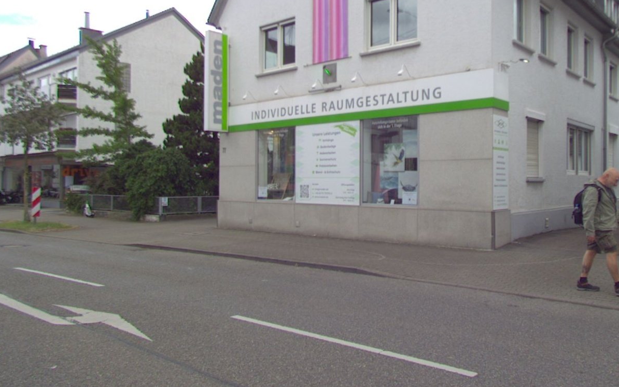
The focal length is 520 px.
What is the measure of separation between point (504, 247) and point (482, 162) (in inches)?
72.7

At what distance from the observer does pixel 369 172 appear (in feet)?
44.2

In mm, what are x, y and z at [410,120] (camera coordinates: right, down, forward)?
(2711, -1905, 13588)

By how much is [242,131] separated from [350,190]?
481cm

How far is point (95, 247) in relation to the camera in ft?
46.8

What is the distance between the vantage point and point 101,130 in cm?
3235

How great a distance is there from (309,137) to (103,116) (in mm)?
17100

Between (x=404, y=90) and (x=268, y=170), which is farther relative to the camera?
(x=268, y=170)

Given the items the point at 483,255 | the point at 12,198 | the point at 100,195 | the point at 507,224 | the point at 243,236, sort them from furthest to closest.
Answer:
the point at 12,198 → the point at 100,195 → the point at 243,236 → the point at 507,224 → the point at 483,255

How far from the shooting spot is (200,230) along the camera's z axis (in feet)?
56.9

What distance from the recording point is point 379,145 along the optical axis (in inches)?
611

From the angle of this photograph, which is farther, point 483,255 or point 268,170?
point 268,170

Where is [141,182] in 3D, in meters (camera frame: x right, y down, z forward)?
(-6.54, -0.42, 20.95)

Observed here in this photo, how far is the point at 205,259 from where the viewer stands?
1152cm

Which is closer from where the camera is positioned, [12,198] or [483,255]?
[483,255]

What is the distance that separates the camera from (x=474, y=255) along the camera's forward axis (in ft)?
34.5

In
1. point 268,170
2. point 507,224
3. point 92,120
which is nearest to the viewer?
point 507,224

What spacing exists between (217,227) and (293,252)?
643cm

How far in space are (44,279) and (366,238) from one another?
7094 millimetres

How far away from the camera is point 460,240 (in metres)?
11.2

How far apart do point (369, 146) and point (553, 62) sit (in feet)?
18.1

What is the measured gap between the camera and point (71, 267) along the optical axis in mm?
10193

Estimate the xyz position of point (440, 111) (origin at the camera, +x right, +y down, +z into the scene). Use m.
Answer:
(3.00, -1.82, 11.52)
